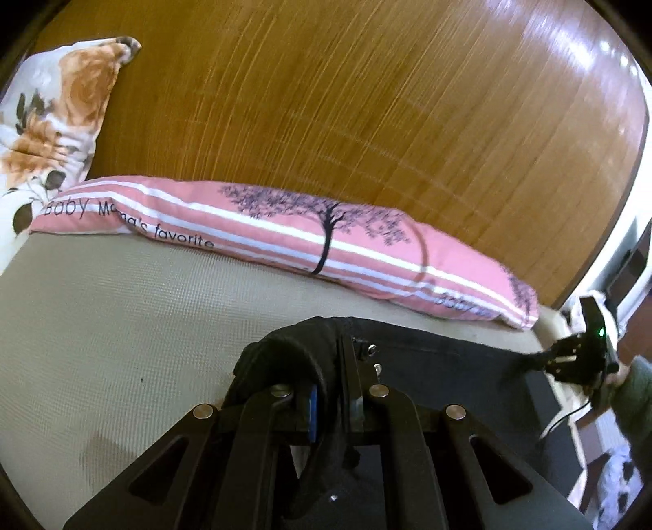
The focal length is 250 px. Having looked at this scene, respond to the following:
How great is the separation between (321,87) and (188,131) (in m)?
0.228

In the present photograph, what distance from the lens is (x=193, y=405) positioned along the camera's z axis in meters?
0.157

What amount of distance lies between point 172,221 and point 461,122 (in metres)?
0.483

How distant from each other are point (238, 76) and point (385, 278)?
0.375 meters

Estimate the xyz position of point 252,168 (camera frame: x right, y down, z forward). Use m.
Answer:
(-0.127, -0.183, 0.390)

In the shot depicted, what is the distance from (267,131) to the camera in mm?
350

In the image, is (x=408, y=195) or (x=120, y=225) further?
(x=408, y=195)

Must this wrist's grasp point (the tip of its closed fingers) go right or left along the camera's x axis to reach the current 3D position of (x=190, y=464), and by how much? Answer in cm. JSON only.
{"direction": "left", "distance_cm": 3.3}

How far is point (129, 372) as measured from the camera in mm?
145

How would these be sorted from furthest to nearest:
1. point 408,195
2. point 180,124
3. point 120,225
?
point 408,195, point 180,124, point 120,225

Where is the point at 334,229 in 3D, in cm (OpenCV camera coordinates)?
(1.0, -5.3, 29.1)

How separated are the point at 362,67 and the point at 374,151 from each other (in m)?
0.151

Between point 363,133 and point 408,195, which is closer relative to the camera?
point 363,133

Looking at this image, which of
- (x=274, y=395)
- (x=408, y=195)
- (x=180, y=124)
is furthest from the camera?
(x=408, y=195)

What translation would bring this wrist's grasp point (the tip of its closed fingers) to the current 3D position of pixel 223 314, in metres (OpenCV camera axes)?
(-0.100, 0.004, 0.098)

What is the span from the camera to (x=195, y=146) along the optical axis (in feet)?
1.117

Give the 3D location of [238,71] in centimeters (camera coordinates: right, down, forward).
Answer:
(-13.3, -31.0, 27.1)

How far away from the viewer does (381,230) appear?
320 mm

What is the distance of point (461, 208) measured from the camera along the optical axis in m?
0.473

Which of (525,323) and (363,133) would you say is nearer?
(363,133)

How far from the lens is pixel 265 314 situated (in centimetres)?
25.1

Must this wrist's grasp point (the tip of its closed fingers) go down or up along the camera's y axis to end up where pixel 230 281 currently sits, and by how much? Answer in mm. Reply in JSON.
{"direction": "up", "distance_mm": 28}

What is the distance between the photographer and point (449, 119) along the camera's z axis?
0.344 m

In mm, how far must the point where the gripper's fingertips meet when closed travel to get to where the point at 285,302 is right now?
149

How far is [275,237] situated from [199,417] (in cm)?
22.2

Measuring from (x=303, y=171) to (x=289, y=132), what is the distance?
0.240 feet

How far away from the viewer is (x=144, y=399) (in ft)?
0.454
